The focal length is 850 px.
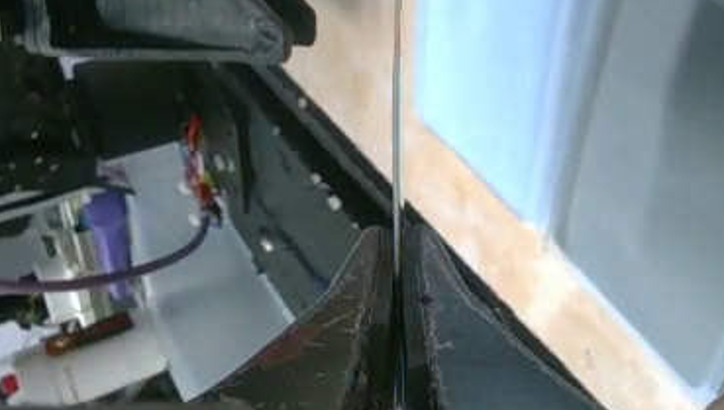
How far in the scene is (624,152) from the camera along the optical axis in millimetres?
196

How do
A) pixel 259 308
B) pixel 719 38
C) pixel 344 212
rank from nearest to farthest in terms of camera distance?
pixel 719 38, pixel 344 212, pixel 259 308

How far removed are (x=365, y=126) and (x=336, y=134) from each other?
1.39 inches

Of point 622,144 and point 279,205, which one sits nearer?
point 622,144

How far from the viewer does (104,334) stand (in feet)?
3.407

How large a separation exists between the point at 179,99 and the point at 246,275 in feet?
0.402

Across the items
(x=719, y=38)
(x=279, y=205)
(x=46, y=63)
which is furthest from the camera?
(x=46, y=63)

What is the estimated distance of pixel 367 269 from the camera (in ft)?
0.393

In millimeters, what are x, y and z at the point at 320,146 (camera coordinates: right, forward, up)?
(-18, 387, 27)

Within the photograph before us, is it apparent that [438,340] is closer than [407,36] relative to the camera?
Yes

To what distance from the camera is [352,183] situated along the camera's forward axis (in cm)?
36.8

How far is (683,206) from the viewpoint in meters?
0.184

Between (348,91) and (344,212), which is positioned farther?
(344,212)

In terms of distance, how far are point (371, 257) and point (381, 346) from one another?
0.030 metres

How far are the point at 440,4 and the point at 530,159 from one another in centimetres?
5.5

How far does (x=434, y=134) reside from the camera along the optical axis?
279 mm

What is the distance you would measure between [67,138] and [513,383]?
0.439 meters

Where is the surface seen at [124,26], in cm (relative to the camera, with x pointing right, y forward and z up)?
(-8.0, 28.9, 6.1)

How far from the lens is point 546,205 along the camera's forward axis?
0.759ft

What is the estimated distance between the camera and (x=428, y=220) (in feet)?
1.004

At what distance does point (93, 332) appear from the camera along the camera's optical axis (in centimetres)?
103.4

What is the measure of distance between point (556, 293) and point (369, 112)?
4.37 inches

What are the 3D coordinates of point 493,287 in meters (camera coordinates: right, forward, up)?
(0.044, 0.280, -0.027)
